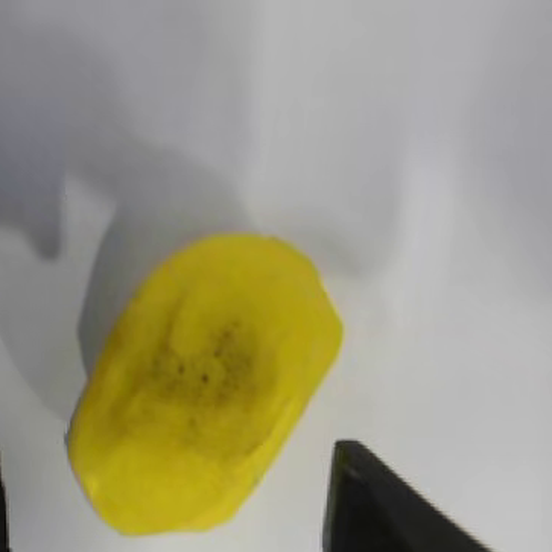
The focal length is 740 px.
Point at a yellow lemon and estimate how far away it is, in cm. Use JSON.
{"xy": [221, 348], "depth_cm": 13.9}
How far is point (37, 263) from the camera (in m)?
0.197
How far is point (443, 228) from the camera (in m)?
0.172
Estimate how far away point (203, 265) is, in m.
0.145
